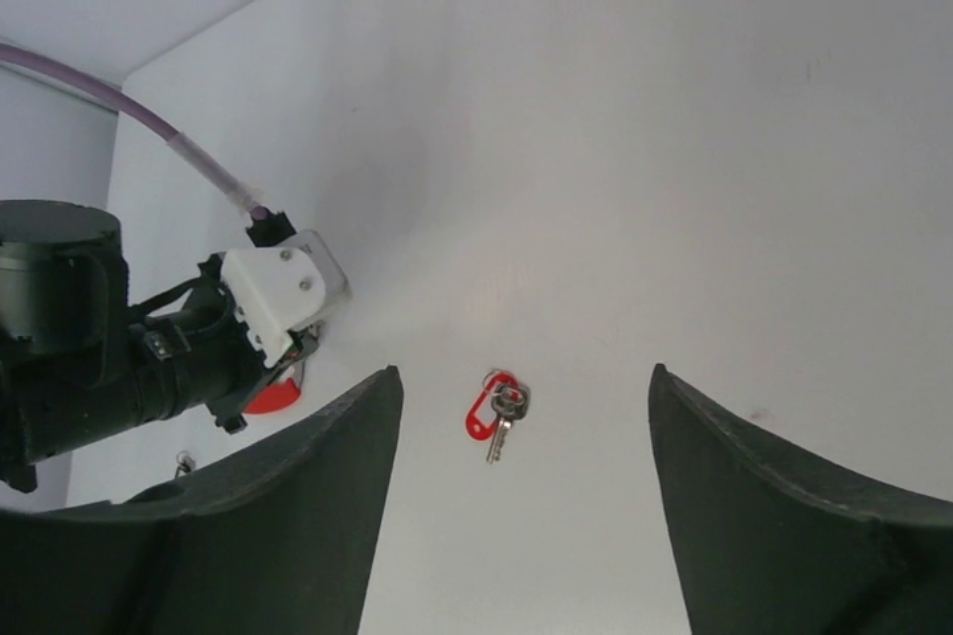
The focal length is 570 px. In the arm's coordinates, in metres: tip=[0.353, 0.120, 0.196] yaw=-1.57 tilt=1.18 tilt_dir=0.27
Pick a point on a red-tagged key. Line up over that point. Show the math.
Red-tagged key: pixel (483, 417)
Where the gripper would land: (709, 410)
Gap right in the image ≈ -0.145 m
Gap up in the image ≈ -0.002 m
Image right, in the arm's axes = (cos(yaw), sin(yaw)) = (cos(-1.57), sin(-1.57)) = (0.001, -1.000)
Image up, in the arm's axes = (-sin(yaw), cos(yaw)) = (1.000, 0.001)
Move = gap right × image right + gap up × image up = -0.145 × (0.001, -1.000) + (-0.002) × (1.000, 0.001) = (-0.002, 0.145) m
New position = tip + move = (0.353, 0.120) + (-0.002, 0.145) = (0.351, 0.265) m
Distance to move = √((-0.002)² + 0.145²) = 0.145 m
Lined up already (within 0.02 m)? 0.145 ≥ 0.02, so no
